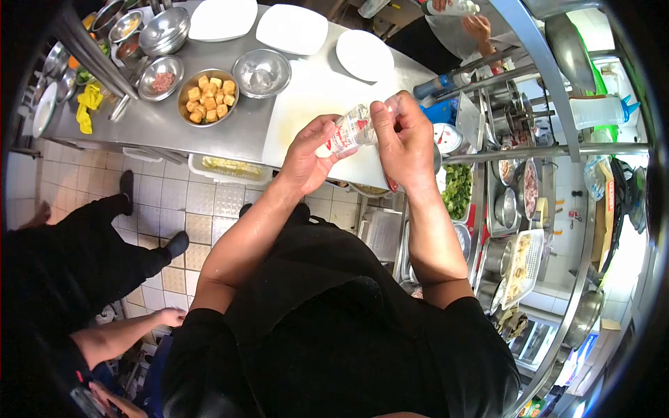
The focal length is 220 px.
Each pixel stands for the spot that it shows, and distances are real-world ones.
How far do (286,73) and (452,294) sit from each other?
0.66 m

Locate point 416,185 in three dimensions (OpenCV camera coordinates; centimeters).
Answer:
(10.6, -1.6, 26.6)

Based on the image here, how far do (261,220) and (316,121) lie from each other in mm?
189

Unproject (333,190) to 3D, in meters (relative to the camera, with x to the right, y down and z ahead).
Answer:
(-0.010, -0.050, 1.576)

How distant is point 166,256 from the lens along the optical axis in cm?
100.6

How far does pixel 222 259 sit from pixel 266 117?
407 mm

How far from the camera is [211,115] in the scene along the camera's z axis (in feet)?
1.52

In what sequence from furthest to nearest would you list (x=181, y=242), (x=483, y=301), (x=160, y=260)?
(x=181, y=242) → (x=160, y=260) → (x=483, y=301)

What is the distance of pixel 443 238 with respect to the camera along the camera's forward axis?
310mm

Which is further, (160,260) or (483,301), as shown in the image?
(160,260)

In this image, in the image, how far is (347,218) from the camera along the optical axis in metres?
1.57

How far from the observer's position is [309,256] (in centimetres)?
30.3

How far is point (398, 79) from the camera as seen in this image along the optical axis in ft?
2.41

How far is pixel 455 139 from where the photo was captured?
2.228 feet

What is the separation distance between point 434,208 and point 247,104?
1.818 ft

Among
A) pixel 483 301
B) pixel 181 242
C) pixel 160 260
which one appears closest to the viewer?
pixel 483 301

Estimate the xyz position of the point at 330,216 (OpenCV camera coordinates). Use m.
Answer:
(-0.032, 0.135, 1.561)

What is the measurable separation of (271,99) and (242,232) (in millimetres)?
407

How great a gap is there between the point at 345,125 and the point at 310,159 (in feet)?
0.25

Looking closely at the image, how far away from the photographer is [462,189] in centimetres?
103.9

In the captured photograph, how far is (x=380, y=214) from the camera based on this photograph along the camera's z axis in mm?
1321
